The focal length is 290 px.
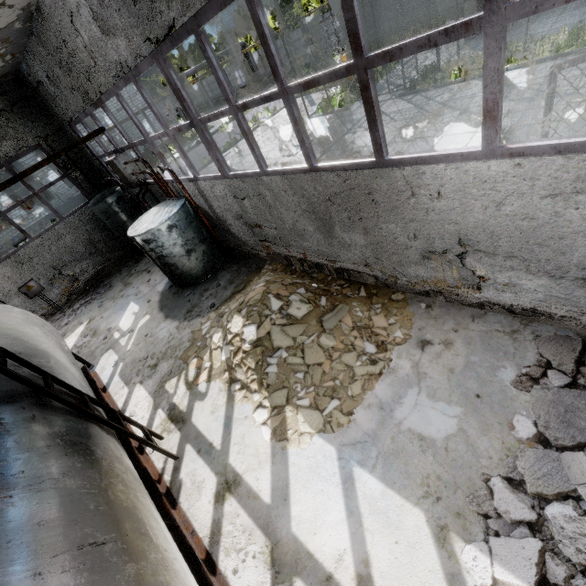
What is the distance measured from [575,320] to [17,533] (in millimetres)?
6236

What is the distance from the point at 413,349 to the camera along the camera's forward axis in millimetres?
4902

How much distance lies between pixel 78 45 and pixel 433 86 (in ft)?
44.8

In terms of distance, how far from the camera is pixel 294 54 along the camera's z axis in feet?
79.8

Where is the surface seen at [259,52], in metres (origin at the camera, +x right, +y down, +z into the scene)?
(-4.62, -33.20, 40.47)

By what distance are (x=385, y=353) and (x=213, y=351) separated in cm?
371

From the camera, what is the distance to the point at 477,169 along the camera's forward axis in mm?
3387

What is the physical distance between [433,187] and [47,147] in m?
14.0

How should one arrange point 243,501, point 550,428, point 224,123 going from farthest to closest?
point 224,123
point 243,501
point 550,428

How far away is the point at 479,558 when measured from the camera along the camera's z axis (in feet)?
9.91

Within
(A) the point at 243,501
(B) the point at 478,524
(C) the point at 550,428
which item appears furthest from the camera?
(A) the point at 243,501

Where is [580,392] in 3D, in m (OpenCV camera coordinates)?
(3.55, 1.23, 3.62)

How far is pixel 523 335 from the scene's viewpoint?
436 centimetres

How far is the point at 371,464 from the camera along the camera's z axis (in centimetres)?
399

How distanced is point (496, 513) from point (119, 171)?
12.0 m

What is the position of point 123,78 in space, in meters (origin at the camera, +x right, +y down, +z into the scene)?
(-3.75, -4.75, 6.48)

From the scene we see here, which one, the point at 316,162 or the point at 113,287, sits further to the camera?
the point at 113,287

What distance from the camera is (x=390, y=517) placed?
11.6 ft

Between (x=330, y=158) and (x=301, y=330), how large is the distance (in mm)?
9489

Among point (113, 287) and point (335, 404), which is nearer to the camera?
point (335, 404)

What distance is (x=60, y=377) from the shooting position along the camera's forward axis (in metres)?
4.55

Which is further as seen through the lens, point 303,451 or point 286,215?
point 286,215

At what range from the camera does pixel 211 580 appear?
3480 millimetres
